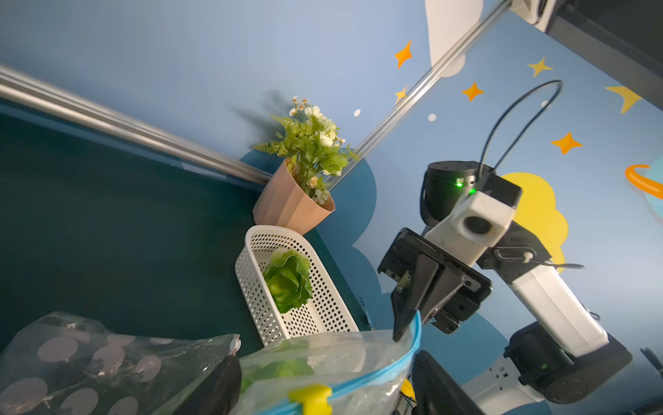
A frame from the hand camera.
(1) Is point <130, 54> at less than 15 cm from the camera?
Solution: no
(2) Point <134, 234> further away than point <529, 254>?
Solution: yes
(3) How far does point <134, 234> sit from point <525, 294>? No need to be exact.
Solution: Around 58 cm, point to point.
